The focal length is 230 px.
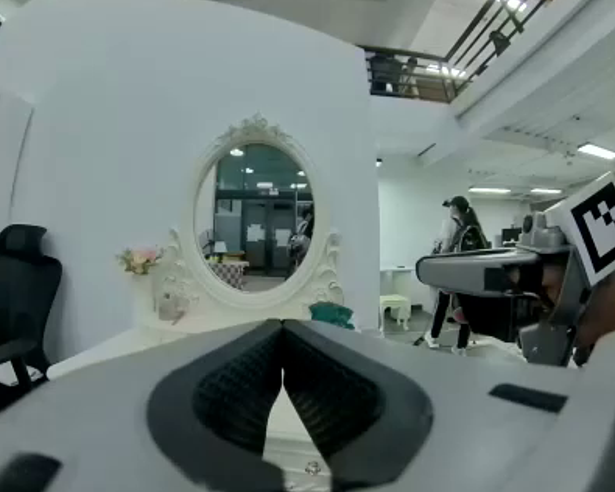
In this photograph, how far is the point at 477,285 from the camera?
170mm

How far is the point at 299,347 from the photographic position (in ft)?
0.324

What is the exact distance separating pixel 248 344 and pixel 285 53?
3.842 ft

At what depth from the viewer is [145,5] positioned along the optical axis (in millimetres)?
761

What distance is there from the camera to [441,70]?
104.60 inches

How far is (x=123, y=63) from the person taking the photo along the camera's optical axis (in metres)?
0.757

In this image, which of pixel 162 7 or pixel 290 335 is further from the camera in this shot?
pixel 162 7

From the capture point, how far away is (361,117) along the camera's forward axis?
87.9cm

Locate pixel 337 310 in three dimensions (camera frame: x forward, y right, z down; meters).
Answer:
(0.742, 0.093, 0.203)

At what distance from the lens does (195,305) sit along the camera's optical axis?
81.2 centimetres

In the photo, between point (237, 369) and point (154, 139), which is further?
point (154, 139)

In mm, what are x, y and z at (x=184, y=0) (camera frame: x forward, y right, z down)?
(788, -682, -1393)

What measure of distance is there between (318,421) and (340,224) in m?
0.797

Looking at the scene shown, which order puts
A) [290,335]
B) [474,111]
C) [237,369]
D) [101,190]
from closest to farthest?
[237,369], [290,335], [101,190], [474,111]

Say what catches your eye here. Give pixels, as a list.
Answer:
- drawer knob [315, 470]

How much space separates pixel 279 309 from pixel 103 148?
3.389 feet

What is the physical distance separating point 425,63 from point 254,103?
355.1 cm

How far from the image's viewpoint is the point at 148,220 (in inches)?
30.89
